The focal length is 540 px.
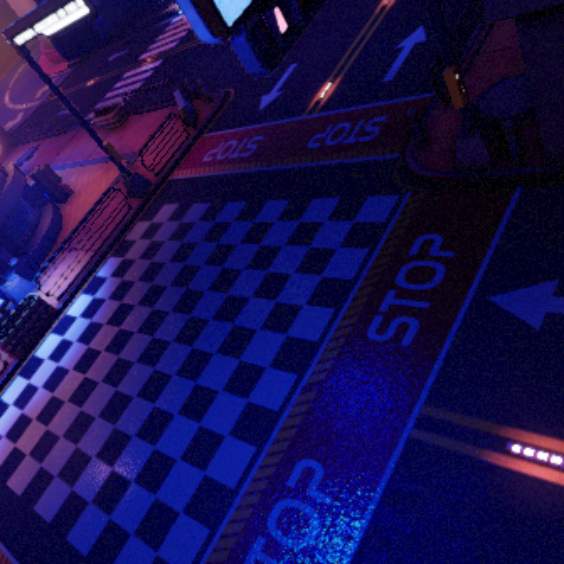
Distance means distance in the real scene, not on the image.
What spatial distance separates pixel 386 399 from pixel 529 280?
3471 mm

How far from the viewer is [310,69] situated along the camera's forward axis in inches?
865

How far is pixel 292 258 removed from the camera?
1453 cm

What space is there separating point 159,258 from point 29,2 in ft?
146

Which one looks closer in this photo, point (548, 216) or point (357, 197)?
point (548, 216)

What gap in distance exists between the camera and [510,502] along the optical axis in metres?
8.05

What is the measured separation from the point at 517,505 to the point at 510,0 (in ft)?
26.2

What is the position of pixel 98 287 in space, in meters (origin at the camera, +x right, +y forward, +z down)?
(-6.70, 19.01, 0.23)

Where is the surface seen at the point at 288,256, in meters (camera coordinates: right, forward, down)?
(0.12, 14.65, -0.63)

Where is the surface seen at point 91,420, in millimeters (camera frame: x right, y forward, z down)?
(-5246, 14115, 3810)

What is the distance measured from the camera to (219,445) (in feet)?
37.4

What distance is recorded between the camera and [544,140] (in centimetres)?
1156

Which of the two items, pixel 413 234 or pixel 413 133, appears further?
pixel 413 133

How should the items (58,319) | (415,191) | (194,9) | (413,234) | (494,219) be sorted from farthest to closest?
(58,319) > (415,191) > (413,234) > (494,219) > (194,9)

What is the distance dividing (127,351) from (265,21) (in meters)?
10.6

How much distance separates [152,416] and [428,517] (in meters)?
7.21

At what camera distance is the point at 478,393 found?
947 cm

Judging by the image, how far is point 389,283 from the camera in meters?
12.2

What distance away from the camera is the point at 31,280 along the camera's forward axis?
22.0m

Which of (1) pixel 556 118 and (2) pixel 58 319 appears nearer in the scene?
(1) pixel 556 118

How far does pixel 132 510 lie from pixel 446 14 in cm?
1821

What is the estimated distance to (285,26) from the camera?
26.1 feet

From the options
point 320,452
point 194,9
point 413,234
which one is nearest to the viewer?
point 194,9
